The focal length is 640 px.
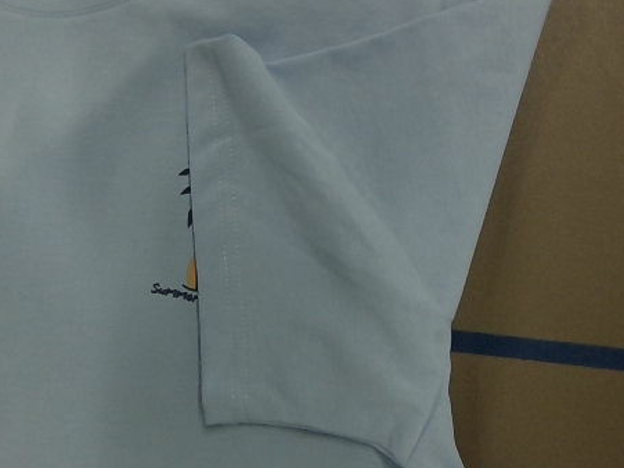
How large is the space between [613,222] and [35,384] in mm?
281

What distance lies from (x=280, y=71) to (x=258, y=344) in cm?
13.1

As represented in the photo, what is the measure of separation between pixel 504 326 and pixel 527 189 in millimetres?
64

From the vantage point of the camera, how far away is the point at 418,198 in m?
0.297

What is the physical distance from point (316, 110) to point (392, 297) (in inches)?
3.77

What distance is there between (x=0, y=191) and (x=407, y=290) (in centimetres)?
20.6

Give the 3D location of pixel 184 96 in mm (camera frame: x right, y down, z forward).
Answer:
(-63, -68, 314)

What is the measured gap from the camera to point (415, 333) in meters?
0.287

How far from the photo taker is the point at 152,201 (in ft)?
1.019

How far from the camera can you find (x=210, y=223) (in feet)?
1.000

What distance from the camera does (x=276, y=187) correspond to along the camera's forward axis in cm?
30.3

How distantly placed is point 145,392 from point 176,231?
7.7cm

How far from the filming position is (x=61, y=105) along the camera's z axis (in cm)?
31.9

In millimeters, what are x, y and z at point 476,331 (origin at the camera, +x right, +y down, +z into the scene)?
(75, 44, 292)

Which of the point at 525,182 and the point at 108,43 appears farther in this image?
the point at 108,43

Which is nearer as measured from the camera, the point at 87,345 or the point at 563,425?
the point at 563,425

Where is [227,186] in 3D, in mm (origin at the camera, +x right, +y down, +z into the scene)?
(-40, -23, 306)

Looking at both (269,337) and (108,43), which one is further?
(108,43)

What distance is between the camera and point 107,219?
31.1 cm

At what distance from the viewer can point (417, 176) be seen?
29.9cm

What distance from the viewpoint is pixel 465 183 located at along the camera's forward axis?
11.67 inches
